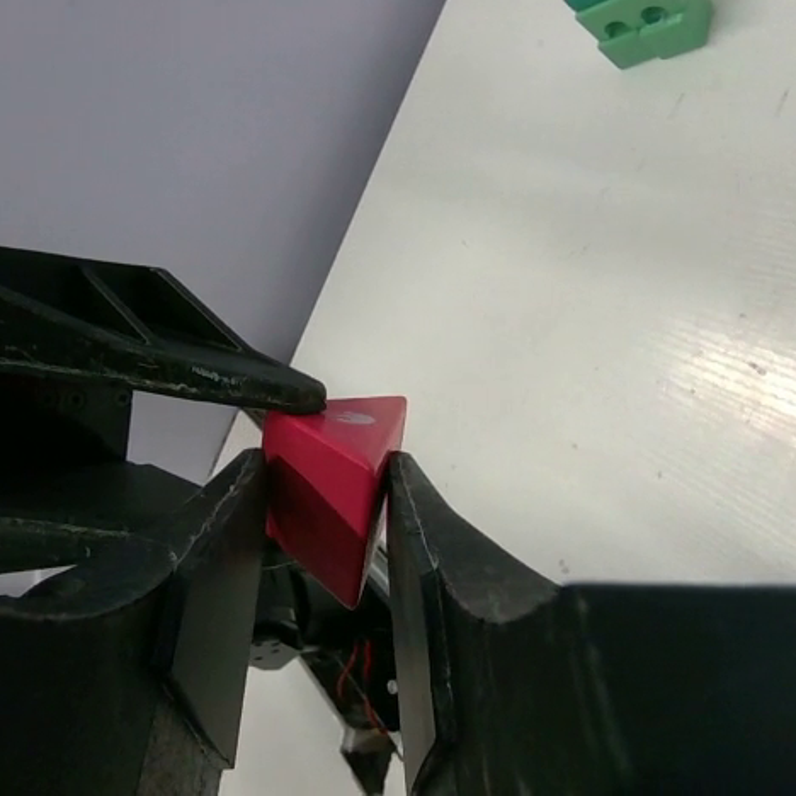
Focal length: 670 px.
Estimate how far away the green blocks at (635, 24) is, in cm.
40.2
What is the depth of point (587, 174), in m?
0.467
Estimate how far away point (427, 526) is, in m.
0.098
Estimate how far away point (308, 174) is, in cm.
68.9
